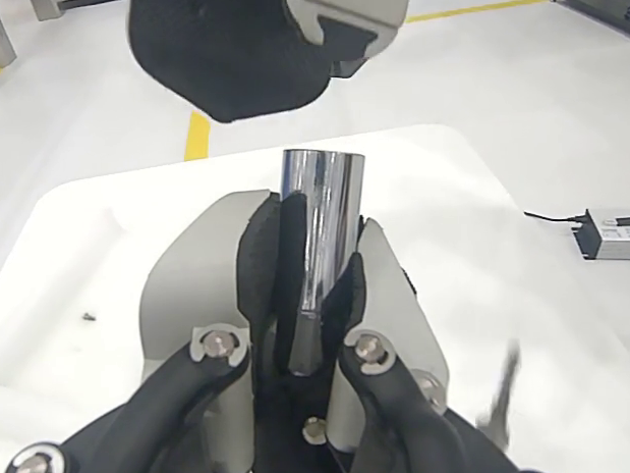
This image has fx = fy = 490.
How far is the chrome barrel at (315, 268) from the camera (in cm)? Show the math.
Real size ≈ 4.9 cm
Opposite edges: (308, 375), (324, 150)
Apparent size = √((324 - 308)² + (375 - 150)²) = 226 px
Depth = focal length · real size / apparent size = 490 · 4.9 / 226 = 10.6 cm
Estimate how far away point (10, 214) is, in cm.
191.2
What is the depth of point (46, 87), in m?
3.075
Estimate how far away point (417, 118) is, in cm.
203.1
